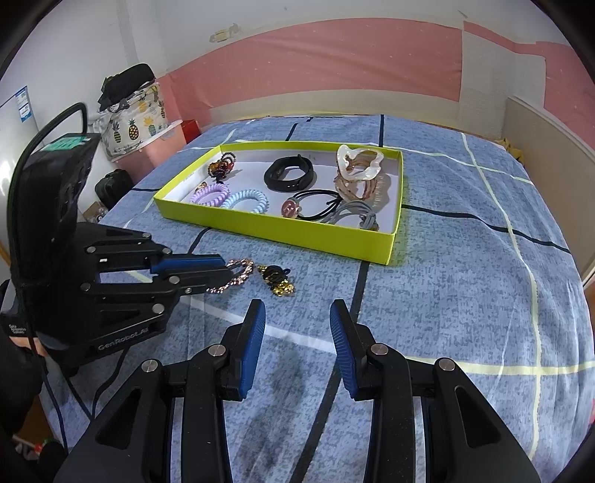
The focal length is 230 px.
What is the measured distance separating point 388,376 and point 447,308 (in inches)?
4.22

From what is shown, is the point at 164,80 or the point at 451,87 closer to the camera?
the point at 451,87

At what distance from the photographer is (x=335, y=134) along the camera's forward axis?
1.160ft

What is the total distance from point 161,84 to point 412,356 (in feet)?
7.07

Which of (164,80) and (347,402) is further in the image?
(164,80)

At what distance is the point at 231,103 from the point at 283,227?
166.5 cm

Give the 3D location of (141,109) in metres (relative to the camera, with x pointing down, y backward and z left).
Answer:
(-0.839, -0.943, 0.931)

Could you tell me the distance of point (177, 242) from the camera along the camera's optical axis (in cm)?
22.5

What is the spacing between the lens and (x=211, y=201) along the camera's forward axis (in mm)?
250

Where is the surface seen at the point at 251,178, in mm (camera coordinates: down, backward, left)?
(-94, -289, 59)

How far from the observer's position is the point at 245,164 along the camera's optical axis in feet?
1.07

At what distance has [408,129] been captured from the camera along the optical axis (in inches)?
13.59

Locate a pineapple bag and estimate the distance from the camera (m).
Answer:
(141,123), 0.985 m

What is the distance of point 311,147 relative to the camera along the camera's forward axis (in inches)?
10.98

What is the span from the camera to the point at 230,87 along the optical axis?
1.28m

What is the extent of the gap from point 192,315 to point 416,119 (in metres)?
1.40

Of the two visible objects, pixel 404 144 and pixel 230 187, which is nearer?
pixel 230 187

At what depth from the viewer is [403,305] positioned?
145mm
